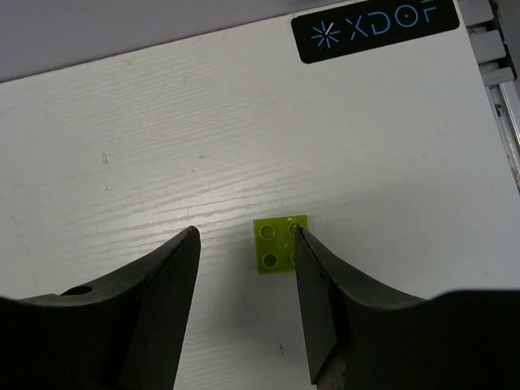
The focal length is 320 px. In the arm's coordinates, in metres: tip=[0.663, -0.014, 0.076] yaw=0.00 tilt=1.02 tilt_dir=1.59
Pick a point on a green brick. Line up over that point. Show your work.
Green brick: pixel (273, 231)
Spot straight below the gripper: (251, 236)
Error right in the picture ≈ 0.013 m
Error up in the picture ≈ 0.003 m
Picture right, in the arm's axes = (cos(yaw), sin(yaw)) = (cos(0.00), sin(0.00)) = (1.000, 0.000)
Picture up, in the arm's axes = (-sin(yaw), cos(yaw)) = (0.000, 1.000)
Move = error right × picture right + error up × picture up = 0.013 × (1.000, 0.000) + 0.003 × (0.000, 1.000) = (0.013, 0.003) m
Target = tip + move = (0.663, -0.014) + (0.013, 0.003) = (0.676, -0.011) m
Length of the move = √(0.013² + 0.003²) = 0.013 m
Lined up to begin with (within 0.02 m)? 0.013 < 0.02, so yes
